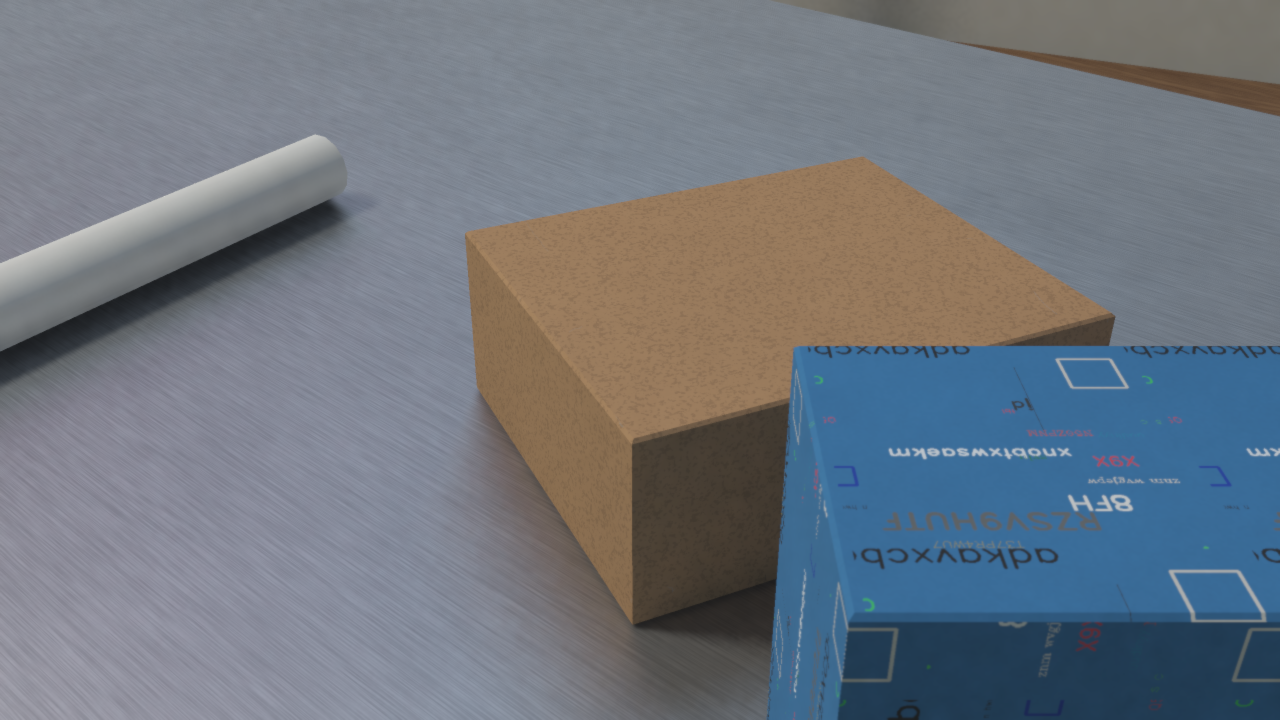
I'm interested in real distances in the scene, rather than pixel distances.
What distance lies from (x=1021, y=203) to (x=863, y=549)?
359mm

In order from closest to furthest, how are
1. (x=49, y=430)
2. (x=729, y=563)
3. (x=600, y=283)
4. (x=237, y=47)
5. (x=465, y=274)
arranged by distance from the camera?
(x=729, y=563) → (x=600, y=283) → (x=49, y=430) → (x=465, y=274) → (x=237, y=47)

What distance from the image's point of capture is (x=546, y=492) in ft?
1.111

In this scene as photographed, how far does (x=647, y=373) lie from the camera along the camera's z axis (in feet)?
0.960

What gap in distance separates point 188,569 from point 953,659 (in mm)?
213

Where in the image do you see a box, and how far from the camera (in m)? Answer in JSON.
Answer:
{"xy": [701, 342], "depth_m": 0.304}

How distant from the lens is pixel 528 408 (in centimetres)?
33.7

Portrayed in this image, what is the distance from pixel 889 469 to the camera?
0.187m

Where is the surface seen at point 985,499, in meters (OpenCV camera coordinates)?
(0.049, 0.020, 0.180)

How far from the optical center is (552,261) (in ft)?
1.117

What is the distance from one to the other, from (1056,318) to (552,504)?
0.136 meters

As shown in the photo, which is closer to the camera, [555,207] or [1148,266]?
[1148,266]

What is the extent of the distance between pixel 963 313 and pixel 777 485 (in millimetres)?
67

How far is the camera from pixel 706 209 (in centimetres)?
36.9

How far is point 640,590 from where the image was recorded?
0.958 ft

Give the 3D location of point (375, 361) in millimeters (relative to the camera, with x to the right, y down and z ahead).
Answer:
(-82, 0, 398)

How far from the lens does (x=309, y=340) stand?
40.9 centimetres

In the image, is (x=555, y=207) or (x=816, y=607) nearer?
(x=816, y=607)
